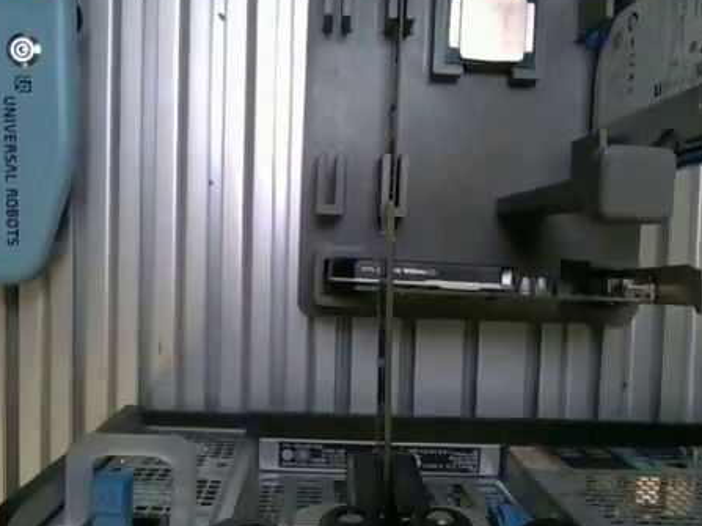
Camera distance of point [46, 201]? (Unit: centimetres) Leave out the unit. Answer: 32.8
Find any tray and give the pixel. Answer: [351, 91]
How far does the camera sit from the processor chip? (Unit: centimetres) Leave out the unit. Answer: 36.7
Please compute the straight-line distance between point [259, 266] and point [145, 215]. (Unit: centimetres) Leave out the unit. Answer: 7.4
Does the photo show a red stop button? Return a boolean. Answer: False
